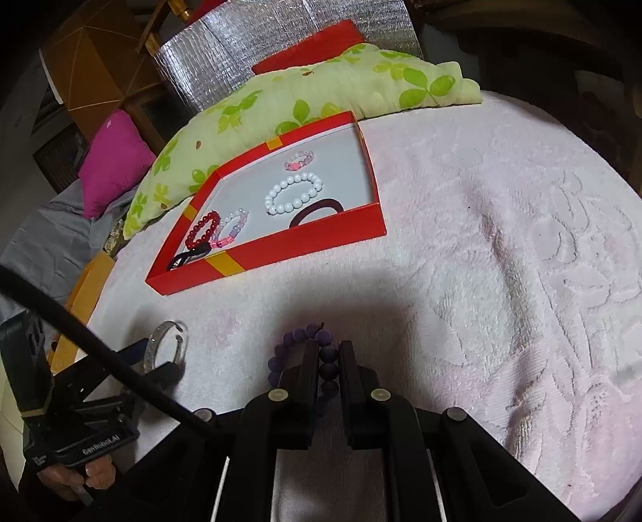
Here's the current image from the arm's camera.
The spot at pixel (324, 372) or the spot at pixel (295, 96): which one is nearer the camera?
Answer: Weighing the spot at pixel (324, 372) against the spot at pixel (295, 96) for camera distance, the nearer is the spot at pixel (324, 372).
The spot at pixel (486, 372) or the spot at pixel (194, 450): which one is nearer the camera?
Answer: Weighing the spot at pixel (486, 372) against the spot at pixel (194, 450) for camera distance, the nearer is the spot at pixel (194, 450).
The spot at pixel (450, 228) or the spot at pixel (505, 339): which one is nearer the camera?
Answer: Weighing the spot at pixel (450, 228) against the spot at pixel (505, 339) for camera distance, the nearer is the spot at pixel (505, 339).
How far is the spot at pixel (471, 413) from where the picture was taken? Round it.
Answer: The camera sees the spot at pixel (471, 413) at a depth of 9 centimetres.
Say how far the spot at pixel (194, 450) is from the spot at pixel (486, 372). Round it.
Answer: The actual distance between the spot at pixel (194, 450) and the spot at pixel (486, 372) is close to 13 centimetres.
